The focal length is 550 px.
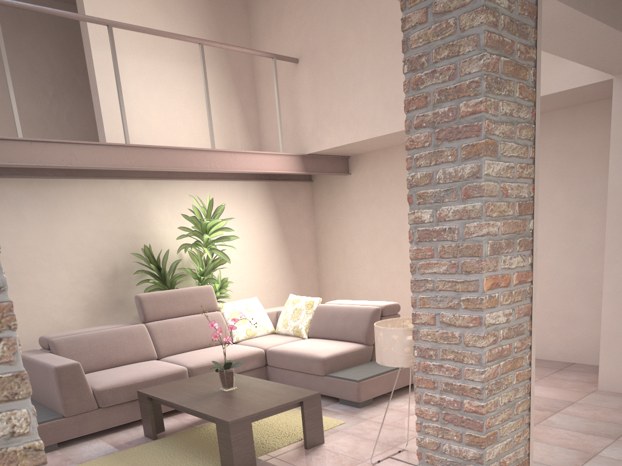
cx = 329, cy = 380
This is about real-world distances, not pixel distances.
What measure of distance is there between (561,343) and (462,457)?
3.14 m

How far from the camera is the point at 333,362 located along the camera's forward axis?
453 centimetres

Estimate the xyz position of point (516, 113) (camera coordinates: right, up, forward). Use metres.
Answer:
(0.78, 1.12, 2.31)

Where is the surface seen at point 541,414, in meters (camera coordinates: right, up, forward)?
(1.49, -0.24, 3.87)

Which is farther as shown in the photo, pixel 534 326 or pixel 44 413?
pixel 44 413

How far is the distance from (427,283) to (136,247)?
415cm

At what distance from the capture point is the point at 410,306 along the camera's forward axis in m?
6.46

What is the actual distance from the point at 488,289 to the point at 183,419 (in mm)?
2823

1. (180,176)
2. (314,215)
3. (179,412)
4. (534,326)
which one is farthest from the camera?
(314,215)

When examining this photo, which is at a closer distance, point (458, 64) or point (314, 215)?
point (458, 64)

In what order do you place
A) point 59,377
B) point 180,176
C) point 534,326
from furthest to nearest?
1. point 180,176
2. point 59,377
3. point 534,326

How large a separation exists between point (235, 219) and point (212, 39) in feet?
6.35

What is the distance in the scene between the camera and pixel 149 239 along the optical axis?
582 cm

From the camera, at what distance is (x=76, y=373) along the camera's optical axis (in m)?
3.90

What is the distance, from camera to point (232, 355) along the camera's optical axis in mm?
4812

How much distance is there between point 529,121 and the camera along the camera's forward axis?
2400 mm

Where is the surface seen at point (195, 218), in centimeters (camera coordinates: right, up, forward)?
(-132, 159, 543)

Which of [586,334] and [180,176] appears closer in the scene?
[586,334]

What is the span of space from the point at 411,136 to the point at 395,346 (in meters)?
0.99

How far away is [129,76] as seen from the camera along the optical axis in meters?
5.55

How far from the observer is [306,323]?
535 cm

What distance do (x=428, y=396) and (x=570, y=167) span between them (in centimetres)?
332

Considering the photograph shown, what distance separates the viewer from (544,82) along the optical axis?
4169 mm
